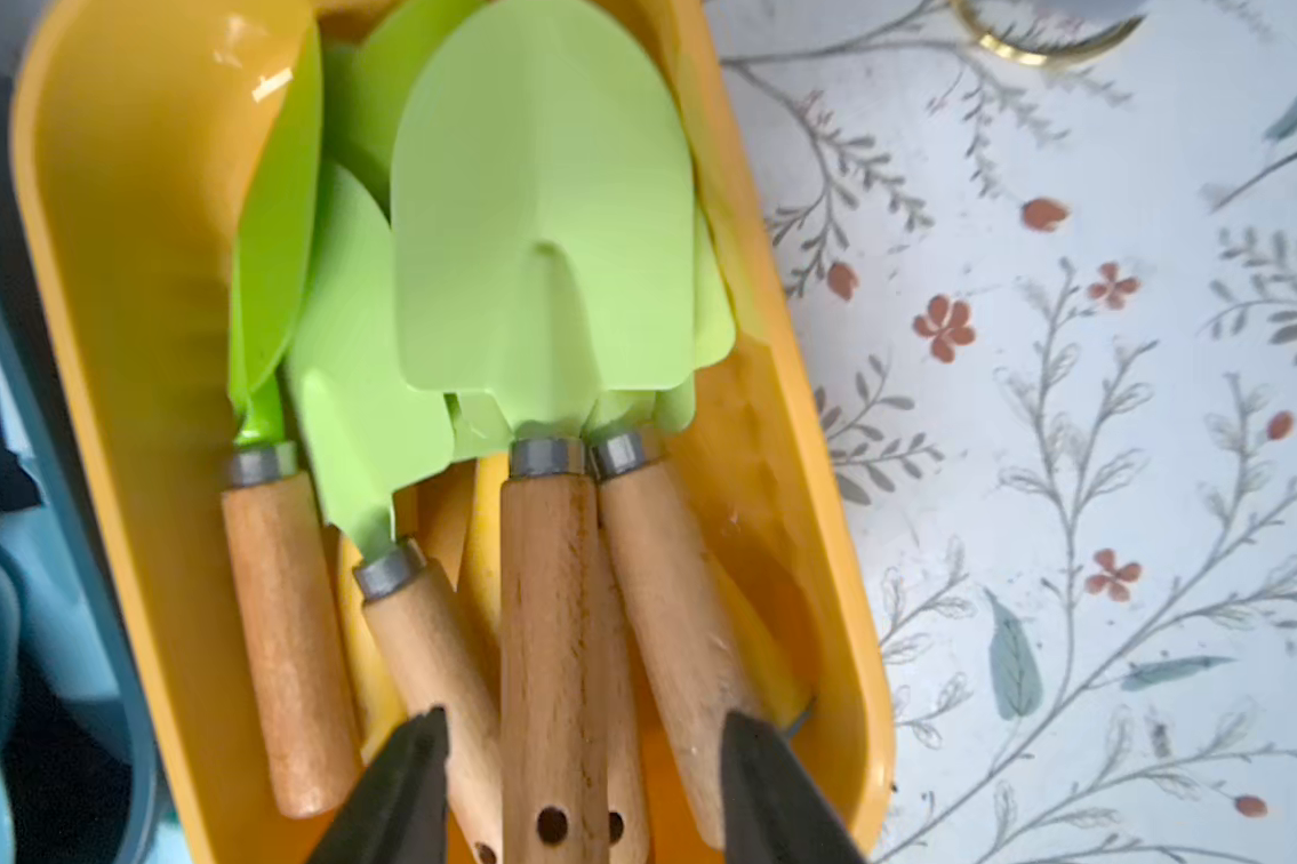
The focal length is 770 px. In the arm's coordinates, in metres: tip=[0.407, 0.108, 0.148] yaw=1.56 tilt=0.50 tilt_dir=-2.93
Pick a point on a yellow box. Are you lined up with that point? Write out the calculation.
Yellow box: at (122, 188)
Spot straight below the gripper: (639, 571)
Error right in the picture ≈ -0.133 m
Error up in the picture ≈ 0.085 m
Picture right, in the arm's axes = (cos(yaw), sin(yaw)) = (cos(1.56), sin(1.56)) = (0.011, 1.000)
Picture up, in the arm's axes = (-sin(yaw), cos(yaw)) = (-1.000, 0.011)
Move = error right * picture right + error up * picture up = -0.133 * (0.011, 1.000) + 0.085 * (-1.000, 0.011) = (-0.086, -0.132) m
Target = tip + move = (0.407, 0.108) + (-0.086, -0.132) = (0.321, -0.024) m
Distance to move = sqrt((-0.086)^2 + (-0.132)^2) = 0.158 m
Lined up (within 0.02 m)? 0.158 >= 0.02, so no
